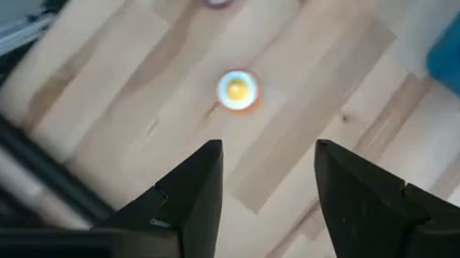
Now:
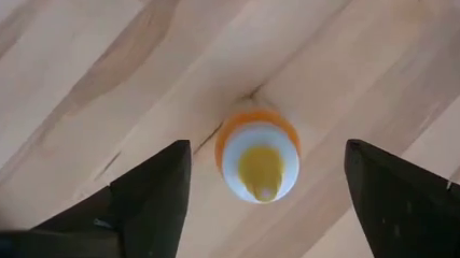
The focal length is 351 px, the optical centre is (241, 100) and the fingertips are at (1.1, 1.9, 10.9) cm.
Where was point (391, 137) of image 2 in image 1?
[333, 95]
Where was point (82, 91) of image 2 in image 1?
[133, 84]
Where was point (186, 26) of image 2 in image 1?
[197, 36]
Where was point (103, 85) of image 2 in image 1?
[146, 78]
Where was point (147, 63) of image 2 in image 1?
[173, 62]
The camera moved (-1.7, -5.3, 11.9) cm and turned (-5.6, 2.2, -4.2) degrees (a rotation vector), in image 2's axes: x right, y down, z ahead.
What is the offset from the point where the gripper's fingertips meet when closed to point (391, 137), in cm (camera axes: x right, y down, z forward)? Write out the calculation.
In image 1: (333, 95)
Lens distortion: small
Corrected for the turn = (333, 95) rotated by (5.6, -2.2, 4.2) degrees = (321, 67)
Disparity in x = 321 − 391 = -70 px
Pixels from centre = 321 − 241 = 80 px
Depth = (focal length × move right − pixels from centre × move ahead) / disparity = (351 × (-1.7) − 80 × 11.9) / (-70) = (-596.7 − 952) / (-70) = -1548.7 / (-70) = 22.1 cm
Right of the camera = (x − centre x) × depth / focal length = (391 − 241) × 22.1 / 351 = 9.4 cm
Down from the camera = (y − centre y) × depth / focal length = (137 − 100) × 22.1 / 351 = 2.3 cm
From the fingertips = (right, down, depth) − fingertips = (9.4, 2.3, 22.1) − (1.1, 1.9, 10.9) = (8.3, 0.4, 11.2) cm
Between the fingers? no
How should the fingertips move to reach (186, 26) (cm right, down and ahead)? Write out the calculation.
In image 1: (197, 36)
Lens distortion: small
Corrected for the turn = (197, 36) rotated by (5.6, -2.2, 4.2) degrees = (188, -4)
Disparity in y = -4 − 26 = -30 px
Pixels from centre = -4 − 100 = -104 px
Depth = (focal length × move down − pixels from centre × move ahead) / disparity = (351 × (-5.3) − (-104) × 11.9) / (-30) = (-1860.3 − (-1237.6)) / (-30) = -622.7 / (-30) = 20.8 cm
Right of the camera = (x − centre x) × depth / focal length = (186 − 241) × 20.8 / 351 = -3.3 cm
Down from the camera = (y − centre y) × depth / focal length = (26 − 100) × 20.8 / 351 = -4.4 cm
From the fingertips = (right, down, depth) − fingertips = (-3.3, -4.4, 20.8) − (1.1, 1.9, 10.9) = (-4.4, -6.3, 9.9) cm
Between the fingers? no
